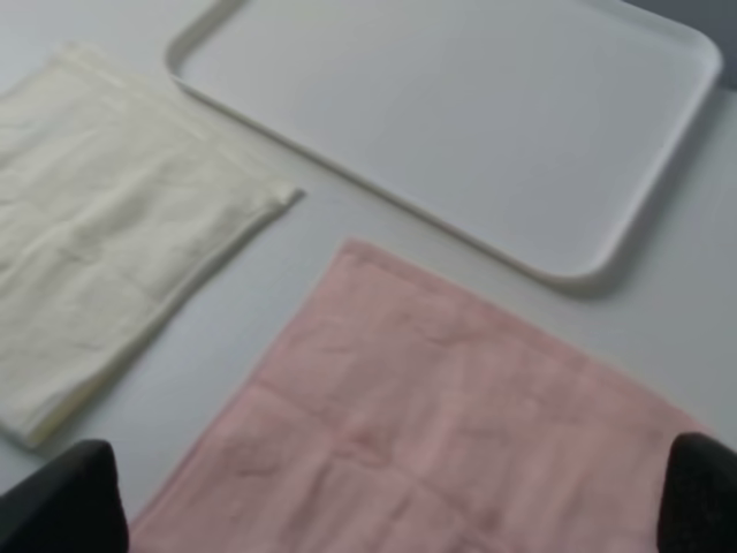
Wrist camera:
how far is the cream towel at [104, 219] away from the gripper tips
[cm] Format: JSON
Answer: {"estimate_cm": 39.0}
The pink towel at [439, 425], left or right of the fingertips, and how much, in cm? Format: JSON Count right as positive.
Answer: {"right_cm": 4.2}
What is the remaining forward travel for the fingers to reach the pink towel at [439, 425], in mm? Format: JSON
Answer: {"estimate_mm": 226}
